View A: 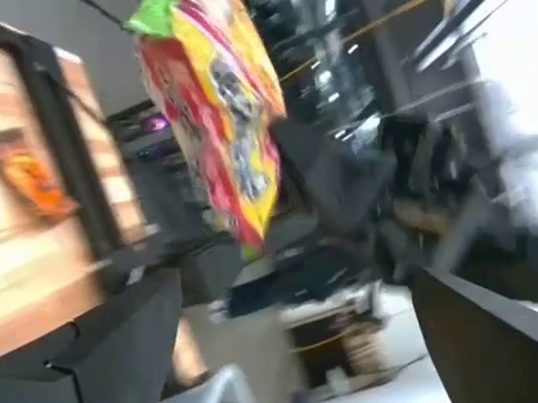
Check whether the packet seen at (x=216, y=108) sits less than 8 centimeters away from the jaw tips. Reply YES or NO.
NO

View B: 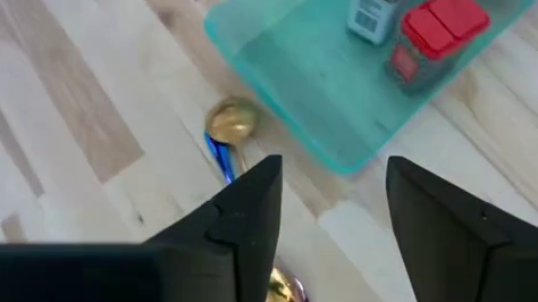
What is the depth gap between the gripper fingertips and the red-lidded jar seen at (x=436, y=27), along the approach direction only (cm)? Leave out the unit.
20.5

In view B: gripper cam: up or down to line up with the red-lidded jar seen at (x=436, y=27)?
up

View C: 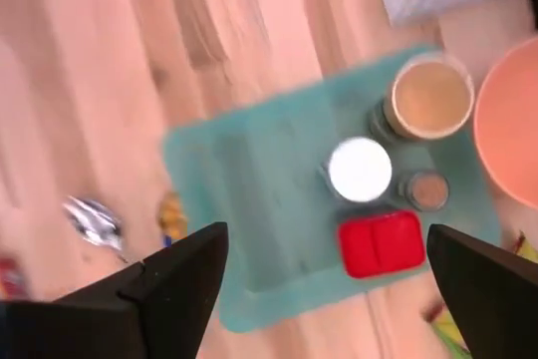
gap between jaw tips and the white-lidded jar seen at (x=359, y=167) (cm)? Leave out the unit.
13.2

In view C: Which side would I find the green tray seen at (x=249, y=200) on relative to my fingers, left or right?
left

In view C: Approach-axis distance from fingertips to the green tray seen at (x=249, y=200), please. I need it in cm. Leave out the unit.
22.1

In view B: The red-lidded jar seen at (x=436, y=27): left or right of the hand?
right

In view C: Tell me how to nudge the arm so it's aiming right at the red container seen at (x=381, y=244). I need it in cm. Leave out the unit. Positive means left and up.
[-5.3, -8.2]

